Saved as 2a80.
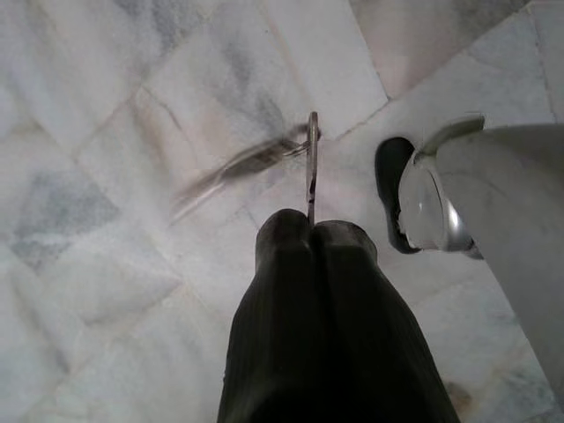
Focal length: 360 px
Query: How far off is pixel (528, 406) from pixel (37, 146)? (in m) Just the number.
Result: 1.046
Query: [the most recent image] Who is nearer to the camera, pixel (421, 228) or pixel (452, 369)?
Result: pixel (421, 228)
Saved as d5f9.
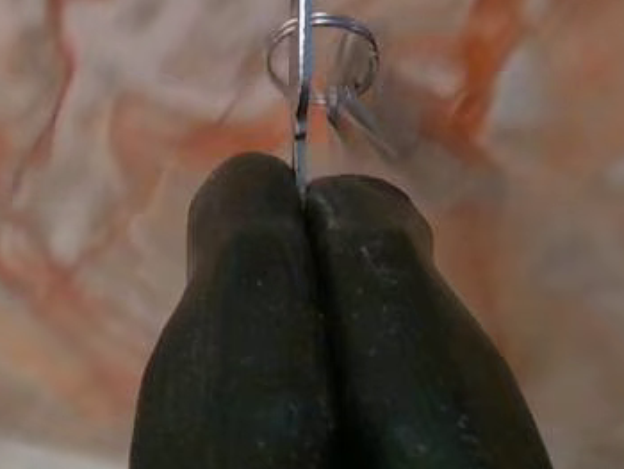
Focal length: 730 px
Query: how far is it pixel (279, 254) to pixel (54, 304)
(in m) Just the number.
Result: 0.390
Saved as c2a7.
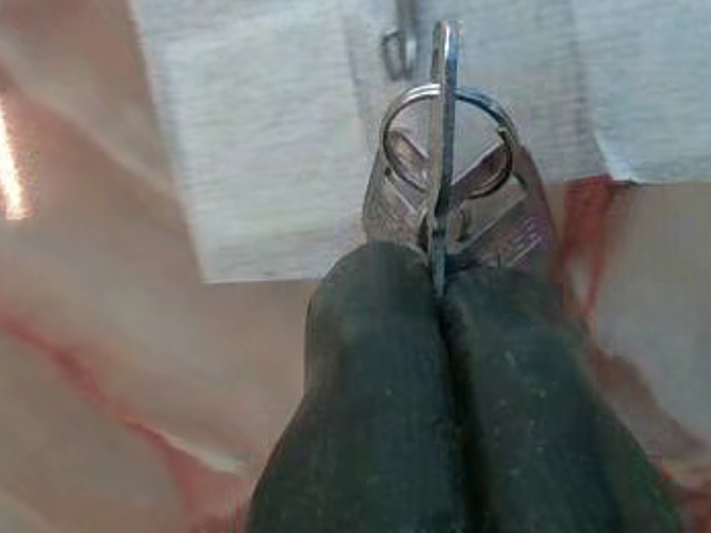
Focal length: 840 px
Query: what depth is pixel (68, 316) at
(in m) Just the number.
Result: 0.156
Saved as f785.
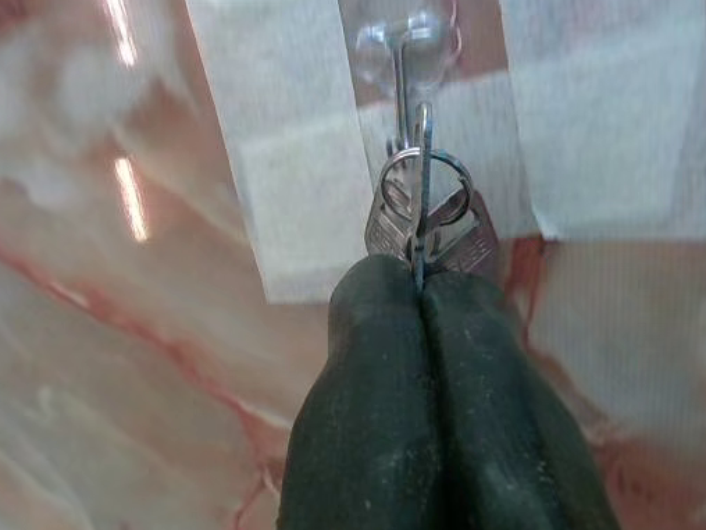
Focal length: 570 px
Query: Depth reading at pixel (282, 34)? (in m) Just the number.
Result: 0.115
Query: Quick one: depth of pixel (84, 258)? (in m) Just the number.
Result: 0.159
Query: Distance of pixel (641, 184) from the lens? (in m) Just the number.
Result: 0.105
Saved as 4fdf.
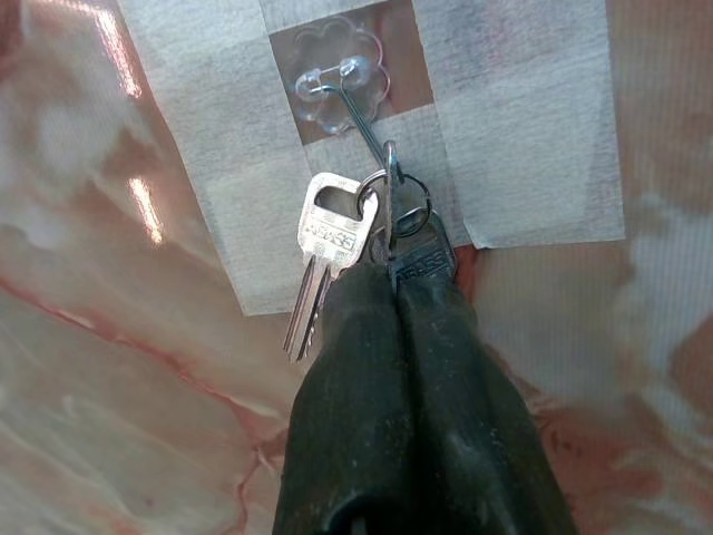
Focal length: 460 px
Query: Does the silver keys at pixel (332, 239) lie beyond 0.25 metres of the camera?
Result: no
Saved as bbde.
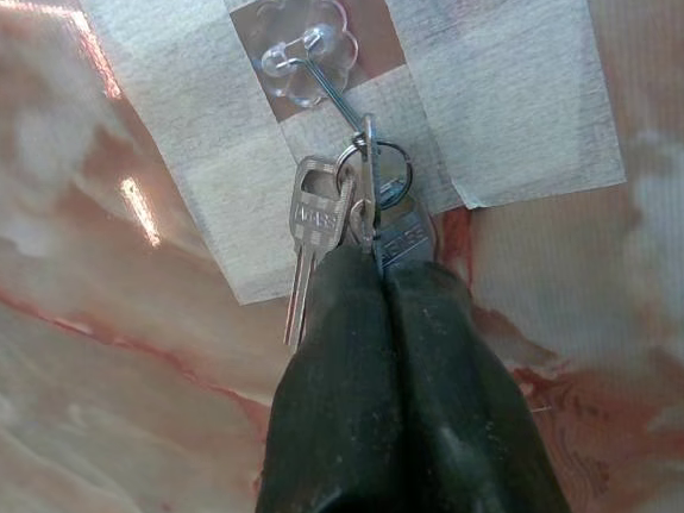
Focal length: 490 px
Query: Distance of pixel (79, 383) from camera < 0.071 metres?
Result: no
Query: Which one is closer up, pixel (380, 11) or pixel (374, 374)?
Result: pixel (374, 374)
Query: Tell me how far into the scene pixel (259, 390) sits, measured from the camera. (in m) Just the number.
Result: 0.156
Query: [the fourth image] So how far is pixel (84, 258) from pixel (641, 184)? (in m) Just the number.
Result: 0.141
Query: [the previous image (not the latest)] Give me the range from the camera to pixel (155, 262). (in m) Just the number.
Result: 0.132
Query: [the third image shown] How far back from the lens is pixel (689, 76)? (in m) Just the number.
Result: 0.107
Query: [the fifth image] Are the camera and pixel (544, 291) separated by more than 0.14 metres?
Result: no
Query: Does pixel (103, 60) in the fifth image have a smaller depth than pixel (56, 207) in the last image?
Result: yes
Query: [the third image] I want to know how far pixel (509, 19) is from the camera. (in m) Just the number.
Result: 0.111
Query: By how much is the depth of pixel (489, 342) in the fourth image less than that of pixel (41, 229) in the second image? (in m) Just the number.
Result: 0.300
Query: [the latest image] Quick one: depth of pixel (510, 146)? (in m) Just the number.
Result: 0.099
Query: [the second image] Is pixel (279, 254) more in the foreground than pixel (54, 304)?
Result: yes
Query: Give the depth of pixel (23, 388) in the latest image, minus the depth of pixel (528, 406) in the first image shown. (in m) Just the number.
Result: -0.480
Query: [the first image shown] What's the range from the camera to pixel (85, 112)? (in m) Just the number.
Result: 0.650
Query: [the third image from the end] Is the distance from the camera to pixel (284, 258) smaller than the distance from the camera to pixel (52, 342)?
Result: yes
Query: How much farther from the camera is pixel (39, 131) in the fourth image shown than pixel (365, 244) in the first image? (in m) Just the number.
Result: 0.064
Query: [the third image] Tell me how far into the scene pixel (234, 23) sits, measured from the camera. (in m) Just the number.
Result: 0.122
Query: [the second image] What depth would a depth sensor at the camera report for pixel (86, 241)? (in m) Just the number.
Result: 0.369
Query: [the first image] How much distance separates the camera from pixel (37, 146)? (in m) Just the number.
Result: 0.673
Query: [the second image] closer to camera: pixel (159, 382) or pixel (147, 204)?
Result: pixel (159, 382)
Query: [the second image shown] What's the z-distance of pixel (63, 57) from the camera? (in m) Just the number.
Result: 0.274
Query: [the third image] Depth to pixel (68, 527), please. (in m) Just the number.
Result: 0.182
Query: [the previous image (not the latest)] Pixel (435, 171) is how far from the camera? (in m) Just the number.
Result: 0.101
